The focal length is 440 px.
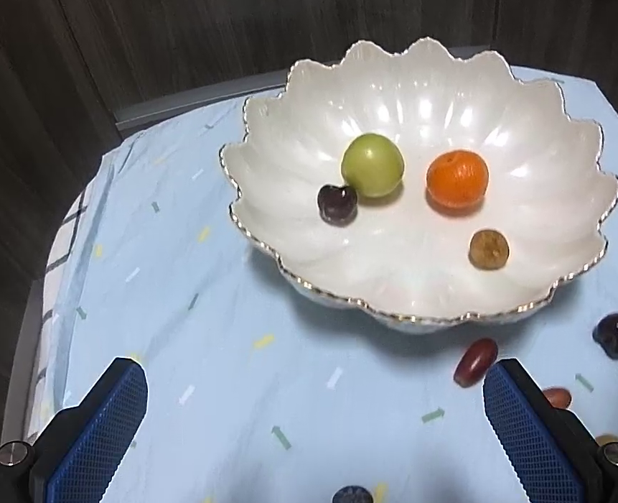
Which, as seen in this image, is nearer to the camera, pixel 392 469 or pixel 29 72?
pixel 392 469

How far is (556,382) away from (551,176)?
167 mm

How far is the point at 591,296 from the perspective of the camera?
0.269m

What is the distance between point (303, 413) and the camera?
0.255 m

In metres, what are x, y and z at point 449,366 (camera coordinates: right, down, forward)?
(0.088, 0.073, 0.261)

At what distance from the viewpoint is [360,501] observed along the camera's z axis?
209 mm

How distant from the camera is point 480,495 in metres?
0.208

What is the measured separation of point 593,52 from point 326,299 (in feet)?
2.277

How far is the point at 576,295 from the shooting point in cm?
27.2

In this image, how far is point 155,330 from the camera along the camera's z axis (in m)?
0.301

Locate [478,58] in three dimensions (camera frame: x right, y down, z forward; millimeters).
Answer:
(156, -177, 358)

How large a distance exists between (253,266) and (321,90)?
0.170 meters

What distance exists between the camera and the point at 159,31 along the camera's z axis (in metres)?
0.514

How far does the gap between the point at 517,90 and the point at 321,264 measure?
9.28 inches

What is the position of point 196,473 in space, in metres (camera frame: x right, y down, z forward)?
(-0.068, 0.133, 0.236)

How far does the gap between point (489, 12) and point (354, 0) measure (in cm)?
20.4

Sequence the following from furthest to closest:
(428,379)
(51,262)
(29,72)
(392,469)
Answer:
(29,72), (51,262), (428,379), (392,469)

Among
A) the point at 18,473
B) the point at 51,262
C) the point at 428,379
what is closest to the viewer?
the point at 18,473

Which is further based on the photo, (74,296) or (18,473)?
(74,296)

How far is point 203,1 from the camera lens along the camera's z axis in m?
0.489

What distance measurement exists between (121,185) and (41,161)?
0.375 m

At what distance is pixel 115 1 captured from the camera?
466 millimetres
